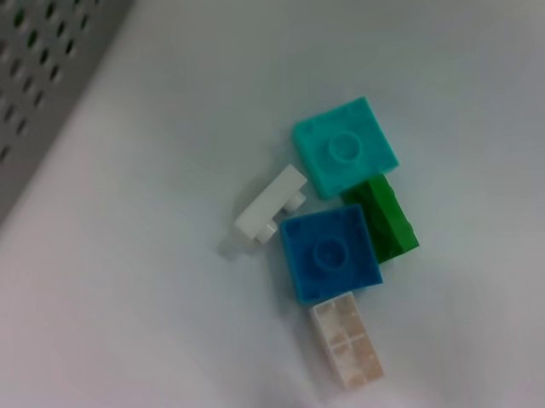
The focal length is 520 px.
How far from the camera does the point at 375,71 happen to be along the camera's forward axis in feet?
0.730

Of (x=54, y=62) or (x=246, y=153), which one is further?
(x=246, y=153)

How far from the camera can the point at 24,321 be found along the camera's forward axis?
18.7cm

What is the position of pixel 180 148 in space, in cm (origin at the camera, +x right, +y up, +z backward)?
(-3.4, 2.4, -20.7)

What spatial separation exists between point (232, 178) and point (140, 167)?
36 mm

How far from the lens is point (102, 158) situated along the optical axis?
0.202 m

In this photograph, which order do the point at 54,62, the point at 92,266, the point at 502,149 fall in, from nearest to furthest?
the point at 54,62
the point at 92,266
the point at 502,149

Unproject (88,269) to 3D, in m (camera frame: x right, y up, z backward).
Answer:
(-0.066, -0.023, -0.193)

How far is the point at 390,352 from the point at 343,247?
0.044 meters

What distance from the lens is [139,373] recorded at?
0.613 ft

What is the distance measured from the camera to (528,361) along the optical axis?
20.3cm

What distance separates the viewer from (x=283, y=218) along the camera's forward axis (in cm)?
20.2

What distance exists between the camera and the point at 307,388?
0.630ft

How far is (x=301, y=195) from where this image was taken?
7.83 inches

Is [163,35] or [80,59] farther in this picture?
[163,35]

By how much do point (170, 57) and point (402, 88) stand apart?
0.322 ft

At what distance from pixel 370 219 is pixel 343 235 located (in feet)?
0.042

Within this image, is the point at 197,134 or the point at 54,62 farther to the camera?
the point at 197,134

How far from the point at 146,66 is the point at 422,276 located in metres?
0.140

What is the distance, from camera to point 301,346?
19.5 cm

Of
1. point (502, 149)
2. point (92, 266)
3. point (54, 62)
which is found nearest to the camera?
point (54, 62)

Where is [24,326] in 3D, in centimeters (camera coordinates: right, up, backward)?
(-8.6, -4.3, -18.7)

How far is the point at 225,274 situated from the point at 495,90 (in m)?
0.140
